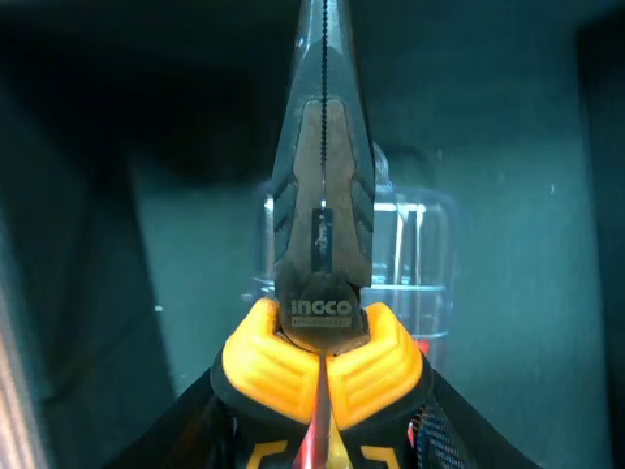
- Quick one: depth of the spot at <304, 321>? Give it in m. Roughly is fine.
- around 0.08 m
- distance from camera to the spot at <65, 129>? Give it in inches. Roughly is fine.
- around 5 in
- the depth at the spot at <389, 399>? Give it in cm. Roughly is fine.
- around 8 cm
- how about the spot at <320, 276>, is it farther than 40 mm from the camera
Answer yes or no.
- yes
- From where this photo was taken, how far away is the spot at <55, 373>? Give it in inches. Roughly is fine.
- around 4 in
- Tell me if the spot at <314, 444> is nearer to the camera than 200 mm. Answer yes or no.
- yes
